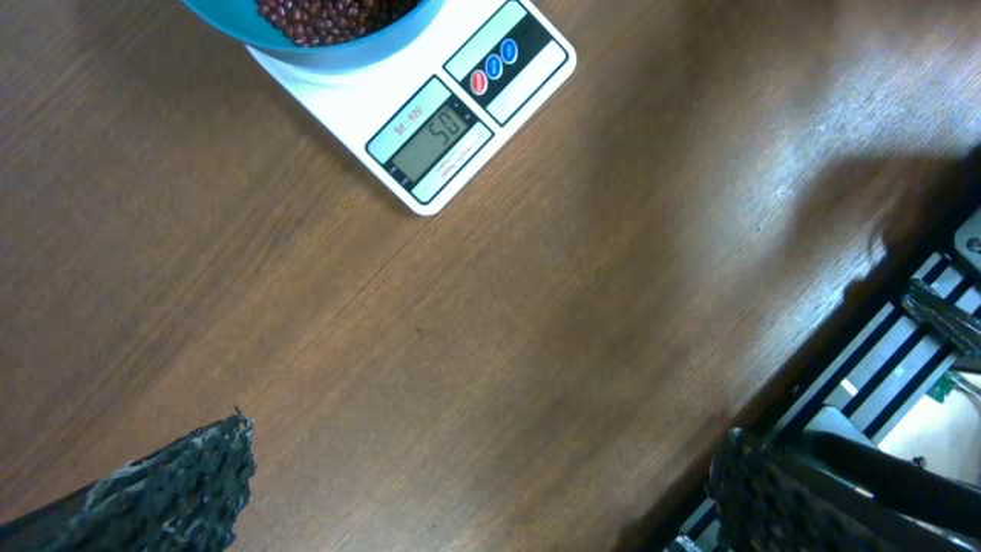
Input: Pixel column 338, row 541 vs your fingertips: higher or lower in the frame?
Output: lower
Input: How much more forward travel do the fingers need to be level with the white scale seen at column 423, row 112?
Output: 11 inches
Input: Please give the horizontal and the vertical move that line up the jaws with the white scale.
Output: left 2 inches, up 1 inch
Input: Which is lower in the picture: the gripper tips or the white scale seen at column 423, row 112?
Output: the gripper tips
